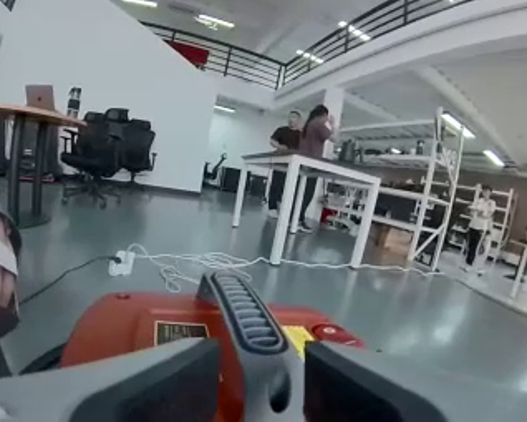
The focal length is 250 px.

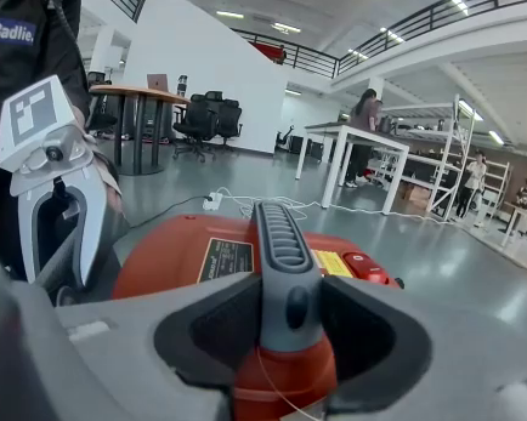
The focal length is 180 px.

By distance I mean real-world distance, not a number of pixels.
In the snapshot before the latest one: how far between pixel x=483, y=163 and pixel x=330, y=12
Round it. Estimated: 5.1m.
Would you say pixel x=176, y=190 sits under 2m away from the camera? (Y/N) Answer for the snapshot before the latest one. N
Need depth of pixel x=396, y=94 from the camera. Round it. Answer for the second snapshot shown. 2.9m or so.
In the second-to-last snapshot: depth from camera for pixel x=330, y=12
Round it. 4.9m or so.
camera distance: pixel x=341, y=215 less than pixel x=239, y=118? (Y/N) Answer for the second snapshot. Y
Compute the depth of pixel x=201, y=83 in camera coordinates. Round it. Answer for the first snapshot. The camera is 3.6m from pixel x=201, y=83.
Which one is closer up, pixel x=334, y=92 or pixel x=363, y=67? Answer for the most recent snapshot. Pixel x=363, y=67, by the look of it.
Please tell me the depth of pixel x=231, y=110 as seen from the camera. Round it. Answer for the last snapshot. The depth is 3.2m.
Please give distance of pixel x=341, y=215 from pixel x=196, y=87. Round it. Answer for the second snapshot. Close to 3.7m.
